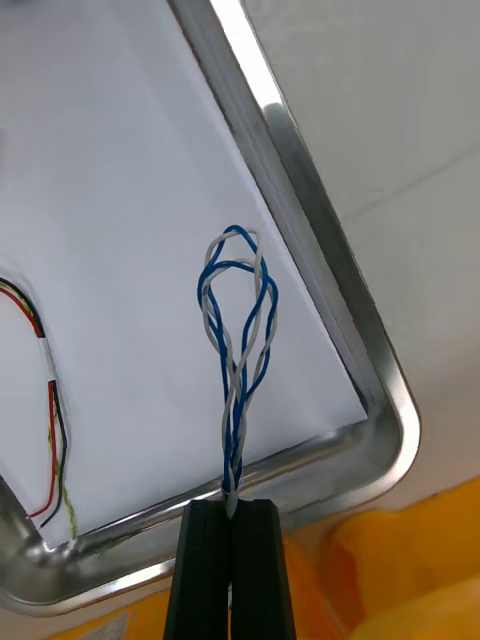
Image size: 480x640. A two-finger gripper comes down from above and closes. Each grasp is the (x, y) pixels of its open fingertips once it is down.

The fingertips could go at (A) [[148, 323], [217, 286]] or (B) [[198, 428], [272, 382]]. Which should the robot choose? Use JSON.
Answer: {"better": "B", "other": "slips"}

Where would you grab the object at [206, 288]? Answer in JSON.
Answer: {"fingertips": [[185, 401], [273, 372]]}

